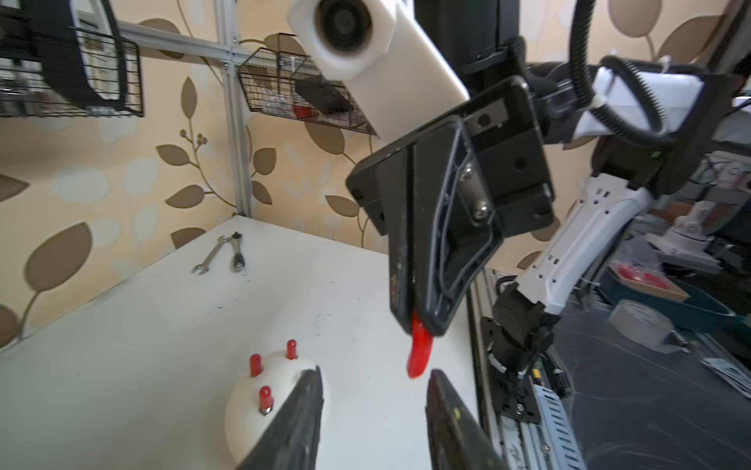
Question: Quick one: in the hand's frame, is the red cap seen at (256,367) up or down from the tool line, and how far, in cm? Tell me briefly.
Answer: The gripper should go 16.4 centimeters down.

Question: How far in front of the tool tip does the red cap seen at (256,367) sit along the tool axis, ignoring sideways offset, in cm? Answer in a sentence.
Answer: Along the gripper's pointing direction, the red cap seen at (256,367) lies ahead of the fingertips by 13.2 centimeters.

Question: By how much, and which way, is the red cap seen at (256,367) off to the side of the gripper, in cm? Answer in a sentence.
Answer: The arm's lateral step to align the jaws with the red cap seen at (256,367) is 12.9 centimeters to the left.

